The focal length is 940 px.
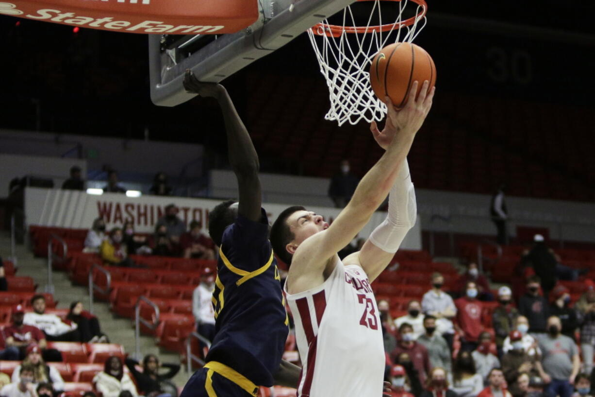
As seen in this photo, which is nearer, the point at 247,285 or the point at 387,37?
the point at 247,285

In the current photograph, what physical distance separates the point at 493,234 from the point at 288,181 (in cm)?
467

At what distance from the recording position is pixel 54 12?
12.1ft

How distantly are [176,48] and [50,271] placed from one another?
9.33 m

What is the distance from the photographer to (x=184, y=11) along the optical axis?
3875mm

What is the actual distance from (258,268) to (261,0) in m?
1.14

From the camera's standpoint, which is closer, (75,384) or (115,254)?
(75,384)

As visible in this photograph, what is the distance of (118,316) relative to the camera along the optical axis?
1257cm

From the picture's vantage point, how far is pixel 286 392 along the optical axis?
10.2m

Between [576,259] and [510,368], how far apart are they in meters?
7.92

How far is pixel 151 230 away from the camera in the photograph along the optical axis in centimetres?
1612

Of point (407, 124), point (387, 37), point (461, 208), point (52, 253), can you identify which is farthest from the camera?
point (461, 208)

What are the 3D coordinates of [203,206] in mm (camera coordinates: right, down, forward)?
(-1651, 136, 16422)

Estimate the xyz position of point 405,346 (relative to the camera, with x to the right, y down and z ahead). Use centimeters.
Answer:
(127, 173, 1098)

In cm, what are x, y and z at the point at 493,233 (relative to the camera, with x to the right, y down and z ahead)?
(419, 75, 2003)

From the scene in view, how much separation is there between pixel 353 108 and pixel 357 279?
4.12ft

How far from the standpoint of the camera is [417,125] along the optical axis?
3.42 meters

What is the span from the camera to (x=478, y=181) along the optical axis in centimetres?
2091

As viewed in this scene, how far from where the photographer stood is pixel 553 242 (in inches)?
811

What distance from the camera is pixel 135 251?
14.3 meters

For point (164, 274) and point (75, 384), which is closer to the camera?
point (75, 384)

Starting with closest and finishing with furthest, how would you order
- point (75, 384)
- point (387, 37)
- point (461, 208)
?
point (387, 37), point (75, 384), point (461, 208)

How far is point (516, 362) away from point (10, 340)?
18.5ft
